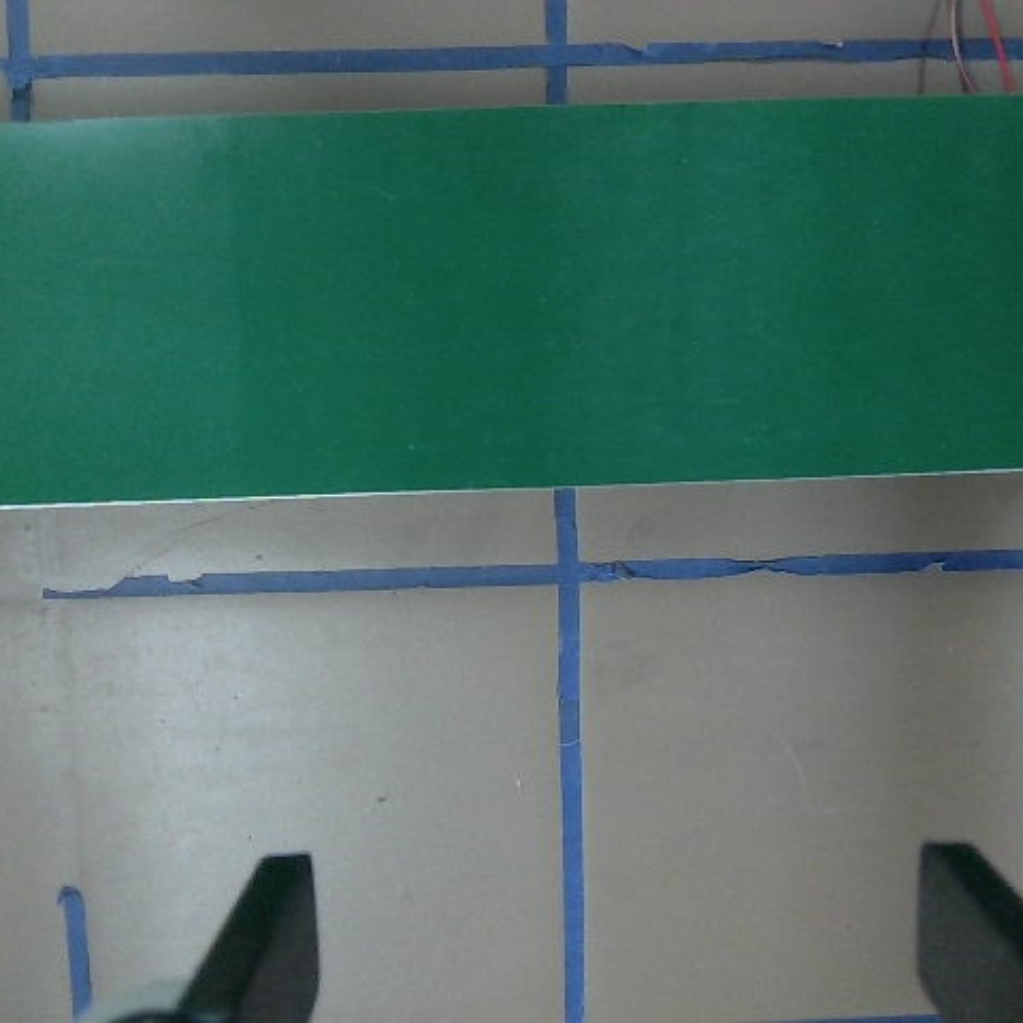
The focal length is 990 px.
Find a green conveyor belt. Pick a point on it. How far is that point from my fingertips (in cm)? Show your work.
Where the fingertips would meet: pixel (610, 868), depth ≈ 16.0 cm
Green conveyor belt: pixel (199, 307), depth ≈ 39.4 cm
Forward = object depth - fingertip depth = 39.4 - 16.0 = 23.4 cm
Right of the fingertips ≈ -14.6 cm
Down from the fingertips ≈ -13.9 cm
Straight-line distance = sqrt(forward^2 + right^2 + down^2) = sqrt(23.4^2 + (-14.6)^2 + (-13.9)^2) = 30.9 cm
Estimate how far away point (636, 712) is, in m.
0.487
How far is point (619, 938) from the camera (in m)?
0.498
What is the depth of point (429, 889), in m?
0.494
